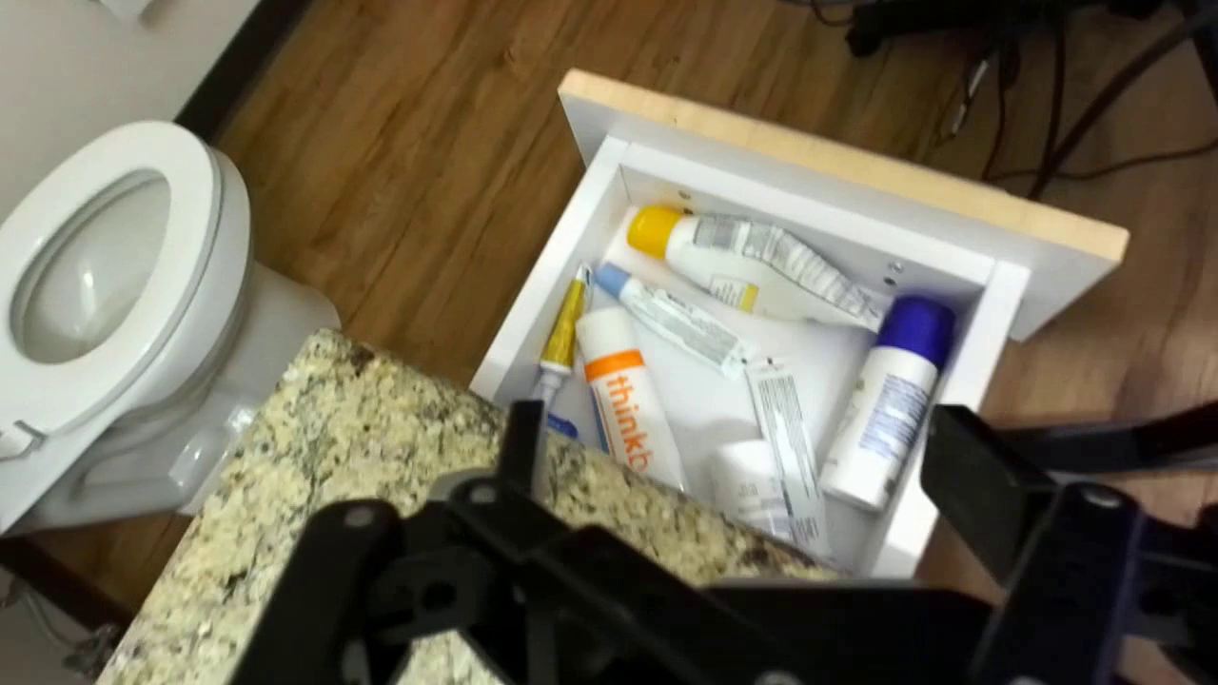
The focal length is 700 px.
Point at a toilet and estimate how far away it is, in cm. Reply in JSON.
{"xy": [154, 326], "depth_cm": 82.4}
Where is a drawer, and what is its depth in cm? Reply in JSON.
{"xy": [919, 231], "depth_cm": 41.8}
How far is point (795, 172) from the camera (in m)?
0.430
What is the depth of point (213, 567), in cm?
31.8
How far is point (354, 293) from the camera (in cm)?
126.9
